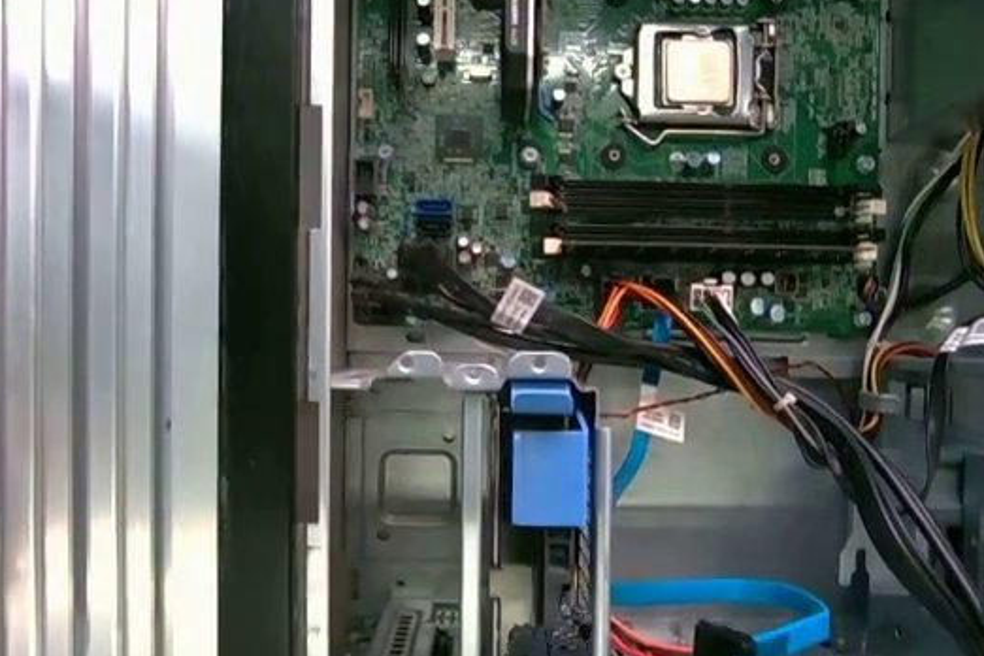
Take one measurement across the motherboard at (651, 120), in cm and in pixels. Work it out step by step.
Physical span ≈ 24.4 cm
Endpoints: (355, 120), (881, 120)
Span in the image = 881 − 355 = 526 px
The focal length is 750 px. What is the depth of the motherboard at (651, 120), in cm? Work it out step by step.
Distance from the camera = focal length × physical span / span in the image = 750 × 24.4 / 526 = 34.8 cm
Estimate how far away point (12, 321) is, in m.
0.358
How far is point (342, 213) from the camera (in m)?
0.334
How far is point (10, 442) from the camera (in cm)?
36.0
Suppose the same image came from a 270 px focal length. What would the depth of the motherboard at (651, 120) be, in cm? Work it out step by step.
Distance from the camera = focal length × physical span / span in the image = 270 × 24.4 / 526 = 12.5 cm
